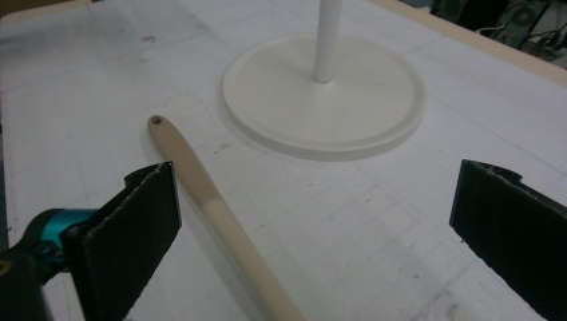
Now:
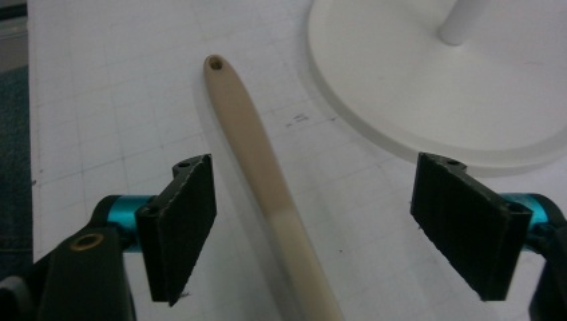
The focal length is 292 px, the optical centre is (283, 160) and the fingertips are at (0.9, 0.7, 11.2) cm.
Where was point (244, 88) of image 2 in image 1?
[178, 132]
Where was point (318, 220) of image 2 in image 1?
[244, 208]
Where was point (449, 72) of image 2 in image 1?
[325, 99]
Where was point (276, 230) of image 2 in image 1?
[209, 214]
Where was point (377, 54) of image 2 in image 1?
[273, 96]
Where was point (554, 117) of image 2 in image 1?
[397, 112]
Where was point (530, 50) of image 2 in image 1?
[376, 77]
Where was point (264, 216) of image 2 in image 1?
[200, 208]
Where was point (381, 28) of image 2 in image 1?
[274, 81]
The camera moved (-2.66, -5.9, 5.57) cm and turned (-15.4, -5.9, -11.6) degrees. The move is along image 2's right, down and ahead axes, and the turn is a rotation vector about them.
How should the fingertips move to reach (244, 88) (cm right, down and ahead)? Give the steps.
Same point in image 1: (178, 132)
Lens distortion: small
Without the rotation = (178, 132) rotated by (15.4, 5.9, 11.6) degrees = (221, 32)
Parallax in y = 32 - 88 = -56 px
Pixels from centre = 32 - 160 = -128 px
Depth = (focal length * move down - pixels from centre * move ahead) / parallax = (292 * (-5.9) - (-128) * 5.57) / (-56) = (-1722.8 - (-712.96)) / (-56) = -1009.84 / (-56) = 18.0 cm
Right of the camera = (x - centre x) * depth / focal length = (244 - 283) * 18.0 / 292 = -2.4 cm
Down from the camera = (y - centre y) * depth / focal length = (88 - 160) * 18.0 / 292 = -4.4 cm
Offset = (right, down, depth) - fingertips = (-2.4, -4.4, 18.0) - (0.9, 0.7, 11.2) = (-3.3, -5.1, 6.8) cm
Between the fingers? no
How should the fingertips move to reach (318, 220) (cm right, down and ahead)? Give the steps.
Same point in image 1: (244, 208)
Lens distortion: small
Without the rotation = (244, 208) rotated by (15.4, 5.9, 11.6) degrees = (274, 124)
Parallax in y = 124 - 220 = -96 px
Pixels from centre = 124 - 160 = -36 px
Depth = (focal length * move down - pixels from centre * move ahead) / parallax = (292 * (-5.9) - (-36) * 5.57) / (-96) = (-1722.8 - (-200.52)) / (-96) = -1522.28 / (-96) = 15.9 cm
Right of the camera = (x - centre x) * depth / focal length = (318 - 283) * 15.9 / 292 = 1.9 cm
Down from the camera = (y - centre y) * depth / focal length = (220 - 160) * 15.9 / 292 = 3.3 cm
Offset = (right, down, depth) - fingertips = (1.9, 3.3, 15.9) - (0.9, 0.7, 11.2) = (1.0, 2.6, 4.7) cm
Between the fingers? no
